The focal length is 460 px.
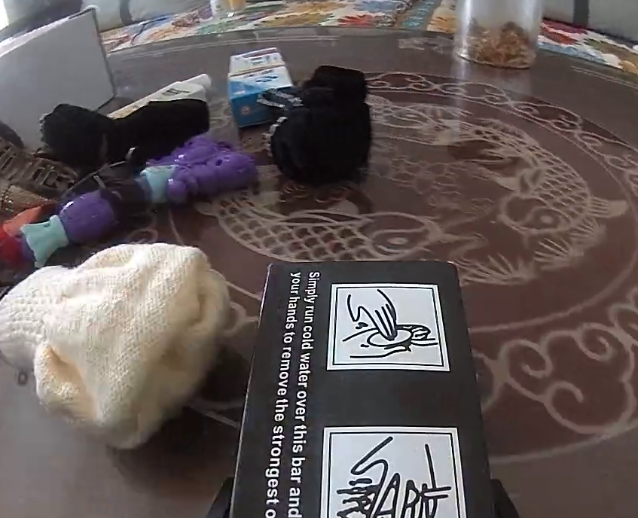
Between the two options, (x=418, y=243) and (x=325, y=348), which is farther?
(x=418, y=243)

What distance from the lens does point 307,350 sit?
114 millimetres

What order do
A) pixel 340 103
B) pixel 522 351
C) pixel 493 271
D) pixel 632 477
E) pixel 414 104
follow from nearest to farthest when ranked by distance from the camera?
1. pixel 632 477
2. pixel 522 351
3. pixel 493 271
4. pixel 340 103
5. pixel 414 104

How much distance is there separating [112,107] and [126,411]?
37.8 cm

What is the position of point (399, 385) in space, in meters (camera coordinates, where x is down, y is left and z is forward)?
(0.029, -0.019, 0.104)

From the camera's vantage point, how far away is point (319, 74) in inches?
10.36

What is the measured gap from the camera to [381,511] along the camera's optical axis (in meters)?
0.08

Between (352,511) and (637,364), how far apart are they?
128 millimetres

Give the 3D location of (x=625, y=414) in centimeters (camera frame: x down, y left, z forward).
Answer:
(4.8, -10.4, 12.6)

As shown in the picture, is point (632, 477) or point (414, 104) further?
point (414, 104)

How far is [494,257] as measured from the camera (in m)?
0.19

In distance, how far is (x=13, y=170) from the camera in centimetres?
22.6

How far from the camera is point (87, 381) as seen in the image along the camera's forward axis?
0.12m

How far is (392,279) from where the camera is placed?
13.1 cm

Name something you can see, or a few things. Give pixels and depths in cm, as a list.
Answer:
- cream knit hat [118, 342]: 11.9 cm
- black printed box [363, 433]: 9.5 cm

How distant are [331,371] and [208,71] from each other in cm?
41.5

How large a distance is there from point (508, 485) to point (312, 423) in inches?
2.56

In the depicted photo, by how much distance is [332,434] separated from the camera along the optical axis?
0.314 ft
